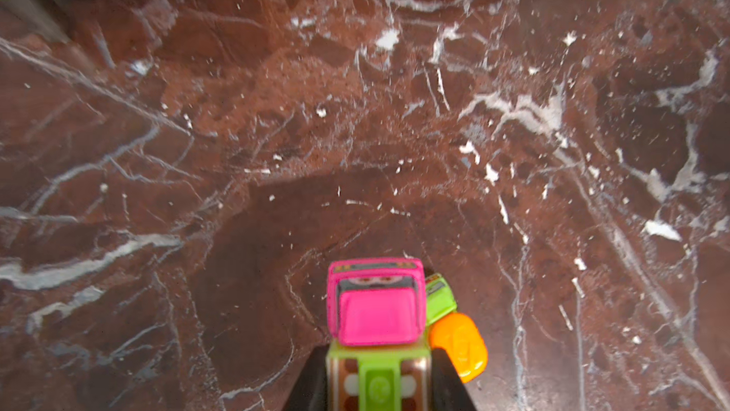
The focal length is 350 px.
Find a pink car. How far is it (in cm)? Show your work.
Location: (376, 290)
Endpoints: (374, 258), (378, 345)
Size in pixels = √((378 - 374)² + (345 - 258)²) = 87 px
Real size ≈ 2.3 cm
Distance from the camera = focal length · real size / size in pixels = 350 · 2.3 / 87 = 9.3 cm
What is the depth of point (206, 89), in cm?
23.6
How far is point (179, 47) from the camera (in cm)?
24.2
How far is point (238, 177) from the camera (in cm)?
22.2
